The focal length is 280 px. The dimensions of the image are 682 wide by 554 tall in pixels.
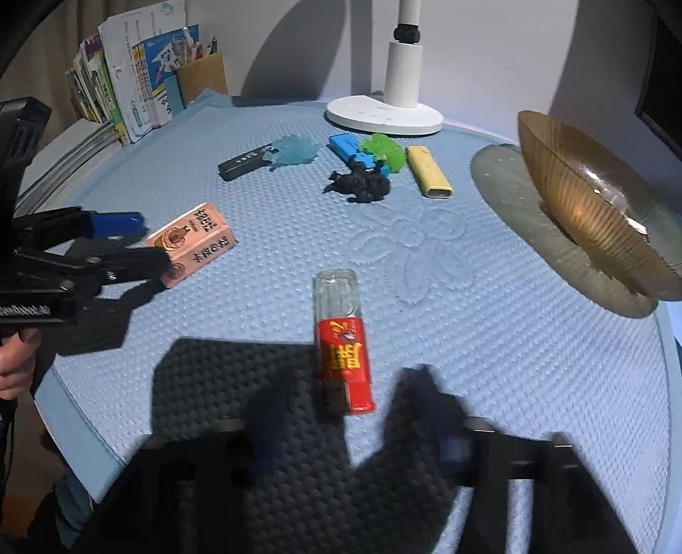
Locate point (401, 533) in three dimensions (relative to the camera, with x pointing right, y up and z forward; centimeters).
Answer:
(2.4, -10.6, 7.7)

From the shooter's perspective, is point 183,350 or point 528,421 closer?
point 528,421

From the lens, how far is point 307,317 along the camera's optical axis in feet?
0.477

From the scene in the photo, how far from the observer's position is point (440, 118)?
0.307 m

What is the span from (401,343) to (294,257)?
84 mm

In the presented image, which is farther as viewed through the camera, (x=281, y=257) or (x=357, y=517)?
(x=281, y=257)

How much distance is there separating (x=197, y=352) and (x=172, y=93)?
572 millimetres

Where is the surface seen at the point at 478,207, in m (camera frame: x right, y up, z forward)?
(0.114, 0.060, 0.209)

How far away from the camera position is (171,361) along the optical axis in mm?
127

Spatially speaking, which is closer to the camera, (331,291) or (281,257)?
(331,291)

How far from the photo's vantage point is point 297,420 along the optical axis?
111mm

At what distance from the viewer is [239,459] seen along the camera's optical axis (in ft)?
0.194

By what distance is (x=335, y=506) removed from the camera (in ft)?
0.283

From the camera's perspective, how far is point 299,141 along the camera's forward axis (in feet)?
0.781

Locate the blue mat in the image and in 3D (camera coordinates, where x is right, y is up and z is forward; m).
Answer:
(483,323), at (0.081, -0.025, 0.141)

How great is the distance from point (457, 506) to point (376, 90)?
1.707 feet

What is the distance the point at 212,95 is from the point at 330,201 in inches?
16.71

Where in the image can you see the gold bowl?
[587, 205]

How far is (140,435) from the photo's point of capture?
0.099 metres
